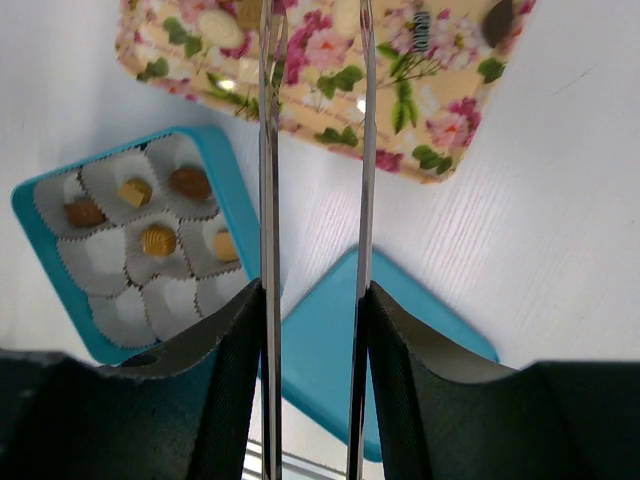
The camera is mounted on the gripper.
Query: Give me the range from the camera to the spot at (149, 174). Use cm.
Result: 35.5cm
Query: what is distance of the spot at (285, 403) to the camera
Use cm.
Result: 42.1cm
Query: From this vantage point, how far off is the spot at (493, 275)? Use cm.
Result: 34.7cm
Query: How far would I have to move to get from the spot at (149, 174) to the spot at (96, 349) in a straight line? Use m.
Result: 0.175m
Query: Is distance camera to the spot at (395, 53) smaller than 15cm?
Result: no
